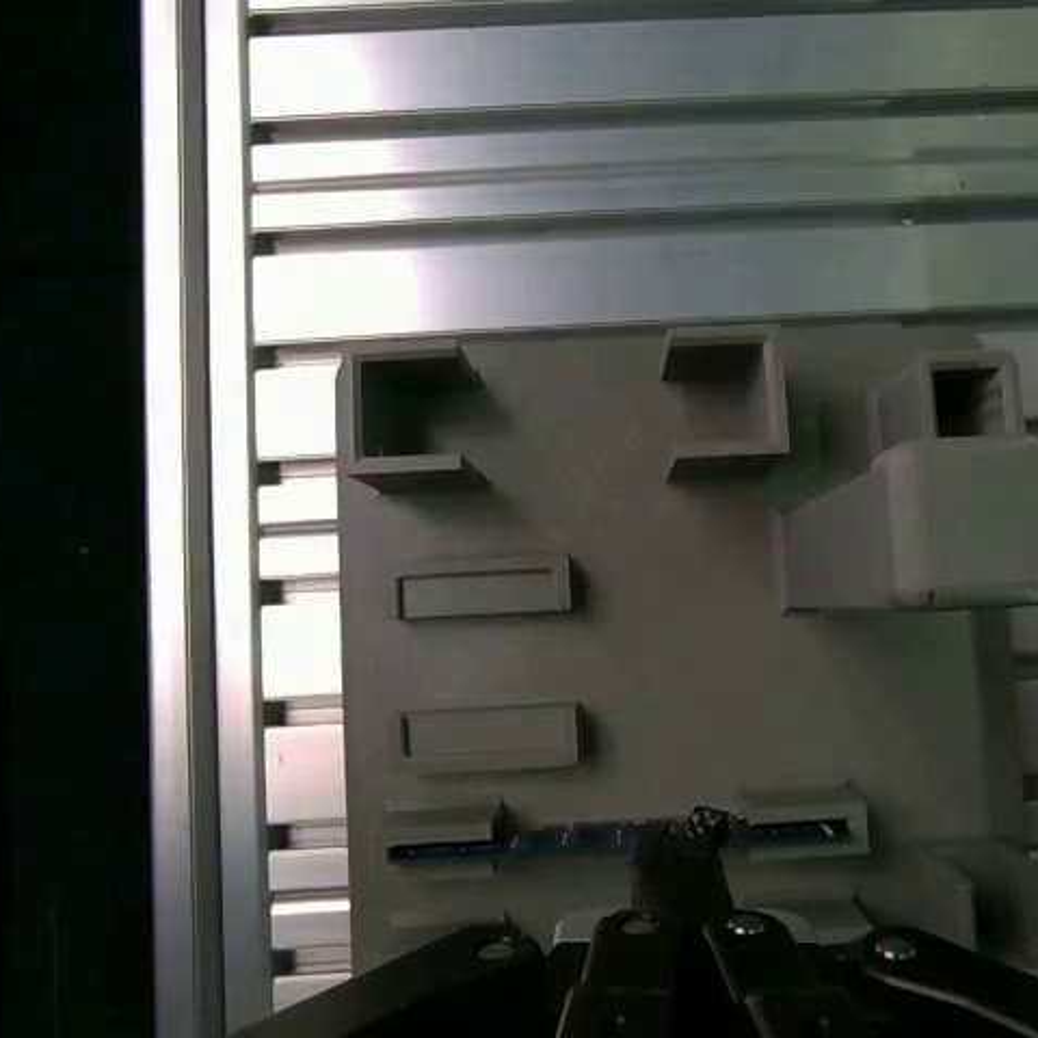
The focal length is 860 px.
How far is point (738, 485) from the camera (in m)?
0.281
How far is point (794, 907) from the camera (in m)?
0.269
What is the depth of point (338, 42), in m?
0.298
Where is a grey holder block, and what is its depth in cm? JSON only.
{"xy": [498, 584], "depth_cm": 26.7}
